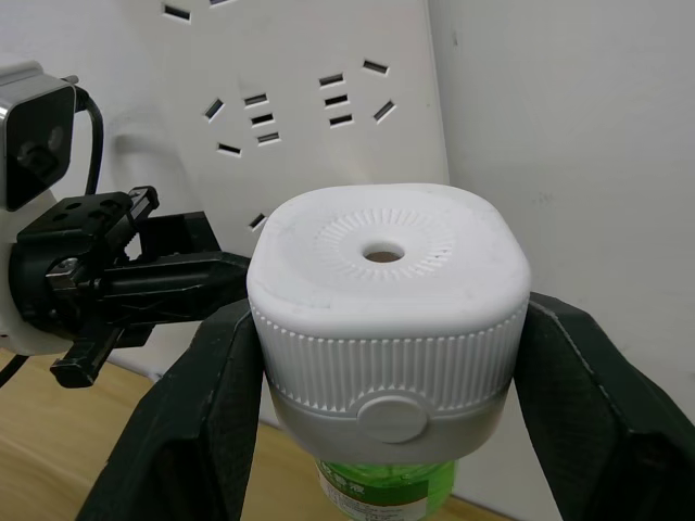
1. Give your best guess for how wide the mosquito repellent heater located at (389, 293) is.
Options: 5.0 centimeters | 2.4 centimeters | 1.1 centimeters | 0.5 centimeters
5.0 centimeters
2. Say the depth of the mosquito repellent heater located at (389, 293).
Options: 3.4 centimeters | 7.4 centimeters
7.4 centimeters
